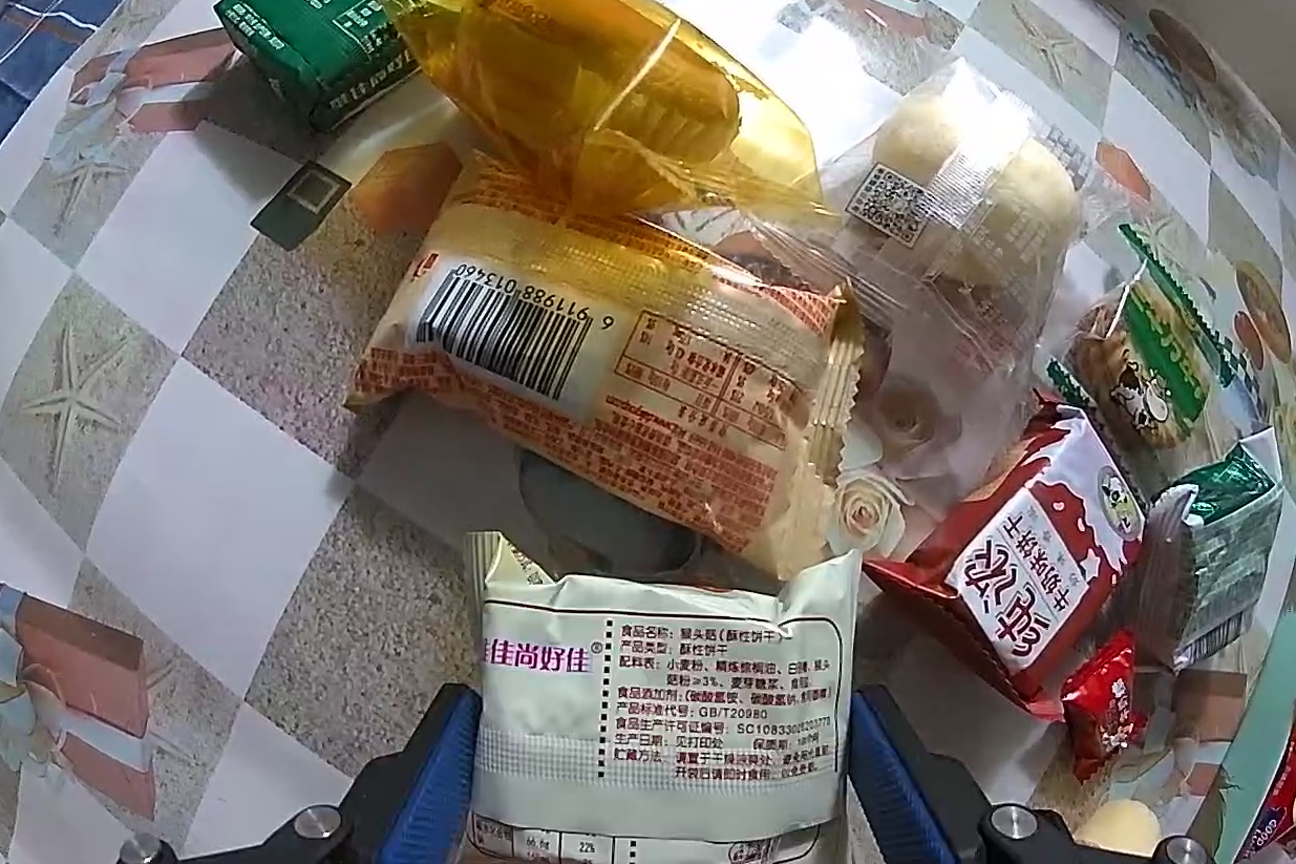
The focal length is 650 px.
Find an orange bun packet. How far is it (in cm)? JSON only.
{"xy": [610, 374], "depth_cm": 11.5}
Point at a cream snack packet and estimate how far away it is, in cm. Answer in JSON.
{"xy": [661, 709], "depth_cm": 10.4}
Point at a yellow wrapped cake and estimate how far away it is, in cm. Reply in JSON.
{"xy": [598, 89], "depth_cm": 10.0}
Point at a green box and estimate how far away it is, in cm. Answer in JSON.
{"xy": [314, 44], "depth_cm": 11.5}
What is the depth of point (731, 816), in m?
0.10
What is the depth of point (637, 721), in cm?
10.3
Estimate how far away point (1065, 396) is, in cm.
15.0
